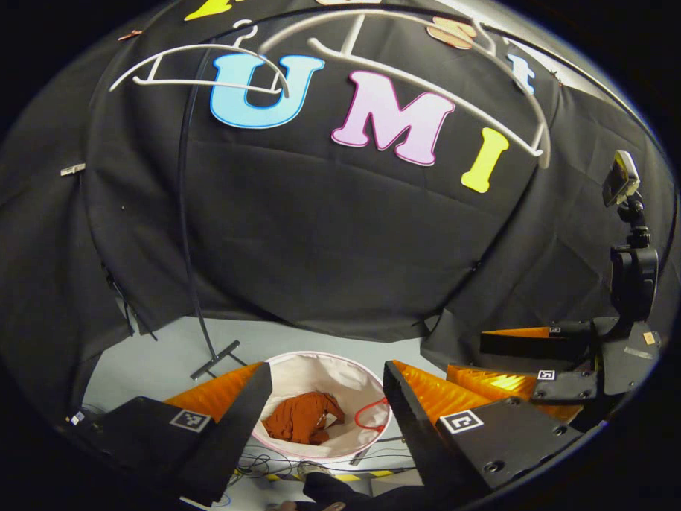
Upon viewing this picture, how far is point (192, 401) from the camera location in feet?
0.232

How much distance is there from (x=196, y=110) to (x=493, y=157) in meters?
1.029

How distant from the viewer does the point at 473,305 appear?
1072 mm

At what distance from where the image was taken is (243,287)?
1.020 m

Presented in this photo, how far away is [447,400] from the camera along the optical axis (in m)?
0.079

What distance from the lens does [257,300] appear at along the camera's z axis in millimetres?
1087

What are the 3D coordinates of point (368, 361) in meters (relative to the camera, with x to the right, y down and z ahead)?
(0.167, 0.681, 1.223)

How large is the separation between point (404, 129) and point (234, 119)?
51.3 cm

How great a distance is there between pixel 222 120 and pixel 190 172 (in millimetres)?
230

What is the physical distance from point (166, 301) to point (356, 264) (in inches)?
37.86

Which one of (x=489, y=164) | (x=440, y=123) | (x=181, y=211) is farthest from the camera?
(x=489, y=164)

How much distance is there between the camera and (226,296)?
1.074 meters

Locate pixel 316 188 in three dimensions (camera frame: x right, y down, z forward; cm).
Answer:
(-7.3, -24.1, 71.9)

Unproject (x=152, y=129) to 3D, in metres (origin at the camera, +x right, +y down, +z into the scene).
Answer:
(-0.604, -0.471, 0.484)

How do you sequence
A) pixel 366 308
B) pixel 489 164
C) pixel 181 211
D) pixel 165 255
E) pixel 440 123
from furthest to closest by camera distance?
pixel 366 308 > pixel 165 255 > pixel 489 164 > pixel 440 123 > pixel 181 211

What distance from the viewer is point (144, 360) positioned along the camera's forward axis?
0.762 metres

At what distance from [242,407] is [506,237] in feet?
3.835

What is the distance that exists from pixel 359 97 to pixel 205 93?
18.30 inches

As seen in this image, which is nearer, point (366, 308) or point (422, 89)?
point (422, 89)

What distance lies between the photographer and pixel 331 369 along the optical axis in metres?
0.643

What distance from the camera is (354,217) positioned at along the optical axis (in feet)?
2.631

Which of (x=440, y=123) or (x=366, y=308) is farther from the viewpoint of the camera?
(x=366, y=308)

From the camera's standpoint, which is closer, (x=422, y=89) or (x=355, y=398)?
(x=422, y=89)
